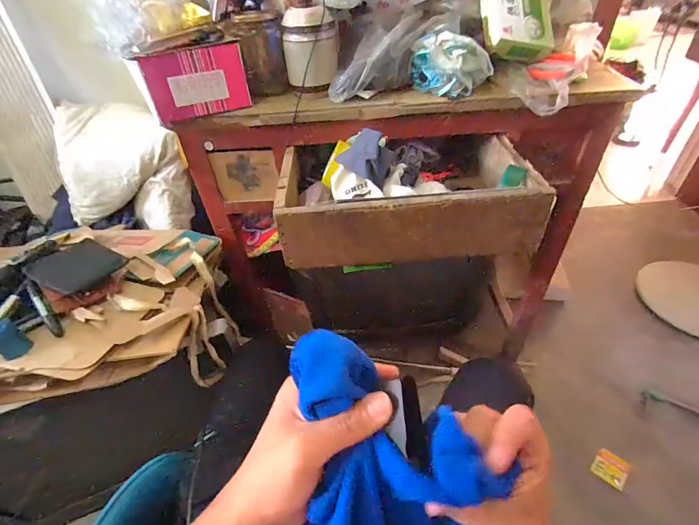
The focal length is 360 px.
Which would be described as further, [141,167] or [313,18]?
[141,167]

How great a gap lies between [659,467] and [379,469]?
1.179 m

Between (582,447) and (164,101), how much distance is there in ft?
4.779

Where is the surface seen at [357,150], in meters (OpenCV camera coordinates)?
(0.013, -0.172, 0.548)

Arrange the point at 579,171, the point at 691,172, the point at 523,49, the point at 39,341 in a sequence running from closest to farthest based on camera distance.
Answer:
the point at 39,341 → the point at 523,49 → the point at 579,171 → the point at 691,172

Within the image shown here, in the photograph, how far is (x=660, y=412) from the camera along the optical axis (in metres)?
0.995

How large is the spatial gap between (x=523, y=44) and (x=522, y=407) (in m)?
0.629

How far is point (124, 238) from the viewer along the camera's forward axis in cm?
85.2

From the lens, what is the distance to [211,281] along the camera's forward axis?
2.363 ft

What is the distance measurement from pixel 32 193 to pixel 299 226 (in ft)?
3.254

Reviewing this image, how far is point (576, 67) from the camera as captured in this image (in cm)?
60.4

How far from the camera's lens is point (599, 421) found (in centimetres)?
109.0

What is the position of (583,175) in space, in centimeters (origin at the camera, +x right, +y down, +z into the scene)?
(46.6, -17.4, 71.3)

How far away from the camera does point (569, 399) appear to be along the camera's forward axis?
1164mm

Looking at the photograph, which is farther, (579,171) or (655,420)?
(655,420)

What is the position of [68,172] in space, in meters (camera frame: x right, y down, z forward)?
(-0.722, -0.232, 0.918)

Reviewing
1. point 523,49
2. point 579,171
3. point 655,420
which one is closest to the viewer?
point 523,49

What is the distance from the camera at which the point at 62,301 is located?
586 mm

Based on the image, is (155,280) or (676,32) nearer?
(155,280)

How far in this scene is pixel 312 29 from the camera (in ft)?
1.997

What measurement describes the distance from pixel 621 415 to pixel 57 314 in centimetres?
138.3

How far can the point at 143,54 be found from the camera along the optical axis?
547mm

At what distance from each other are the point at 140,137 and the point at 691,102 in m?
2.486
